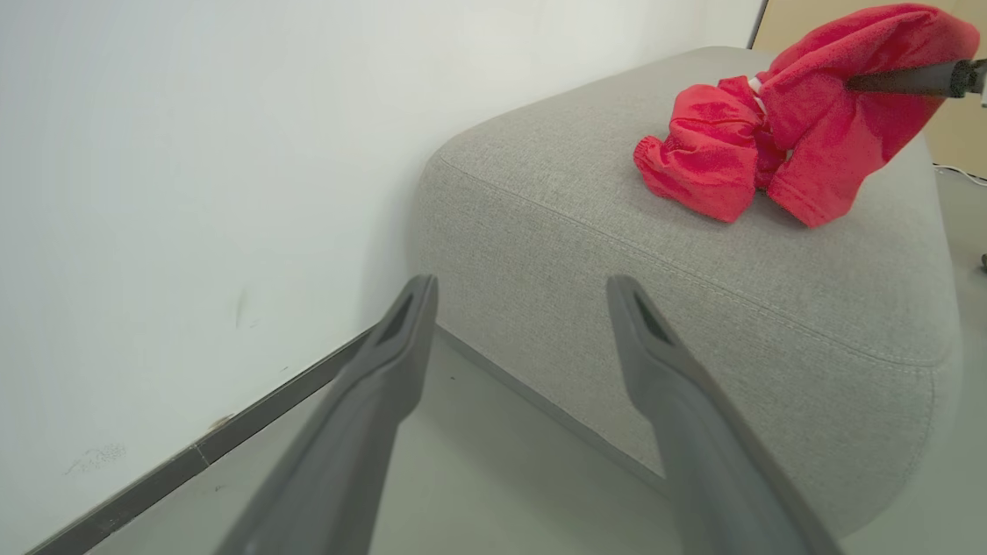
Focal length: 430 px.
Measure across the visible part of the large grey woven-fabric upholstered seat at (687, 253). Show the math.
Physical size ≈ 49.1 cm
Edges: (454, 137), (958, 388)
Size in pixels = sqrt((958 - 454)^2 + (388 - 137)^2) = 563 px
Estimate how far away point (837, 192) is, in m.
0.326
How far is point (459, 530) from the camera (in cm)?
44.0
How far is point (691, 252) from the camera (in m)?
0.338
